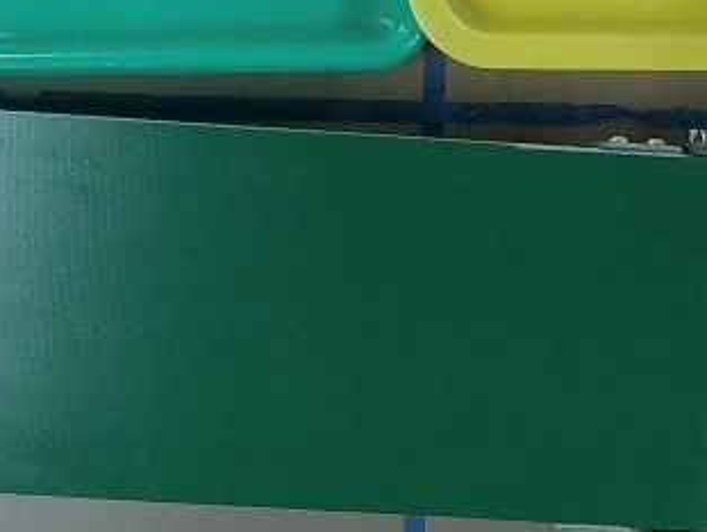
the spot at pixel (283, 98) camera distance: 469mm
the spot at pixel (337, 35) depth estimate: 458mm
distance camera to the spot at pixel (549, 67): 446mm
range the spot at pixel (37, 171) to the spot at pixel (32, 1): 101mm
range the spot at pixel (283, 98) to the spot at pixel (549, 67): 115mm
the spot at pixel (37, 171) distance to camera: 397mm
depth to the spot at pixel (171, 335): 406mm
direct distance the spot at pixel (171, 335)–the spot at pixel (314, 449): 72mm
